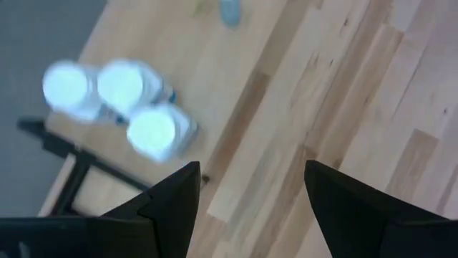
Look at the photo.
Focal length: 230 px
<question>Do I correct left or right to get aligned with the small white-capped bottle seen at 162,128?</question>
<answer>left</answer>
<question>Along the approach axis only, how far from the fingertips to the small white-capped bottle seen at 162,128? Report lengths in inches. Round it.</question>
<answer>3 in</answer>
